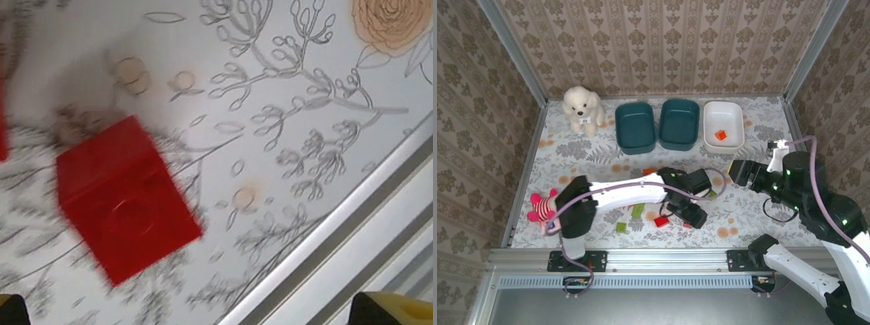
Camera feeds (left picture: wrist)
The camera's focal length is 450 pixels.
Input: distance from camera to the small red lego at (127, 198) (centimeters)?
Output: That's 12.3 cm.
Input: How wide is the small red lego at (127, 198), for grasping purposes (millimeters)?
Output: About 30 mm.
